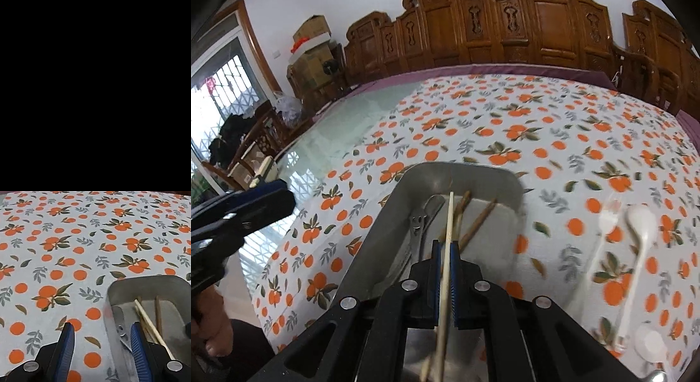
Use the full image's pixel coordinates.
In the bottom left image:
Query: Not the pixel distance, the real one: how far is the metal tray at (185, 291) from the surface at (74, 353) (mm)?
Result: The distance is about 178mm.
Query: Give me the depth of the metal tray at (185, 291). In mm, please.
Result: Depth: 273mm.
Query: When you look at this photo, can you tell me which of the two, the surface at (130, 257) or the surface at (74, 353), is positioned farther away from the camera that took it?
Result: I'd go with the surface at (130, 257).
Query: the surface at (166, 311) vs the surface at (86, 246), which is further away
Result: The surface at (86, 246), it's more distant.
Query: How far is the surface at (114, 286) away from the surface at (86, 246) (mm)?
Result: approx 156mm
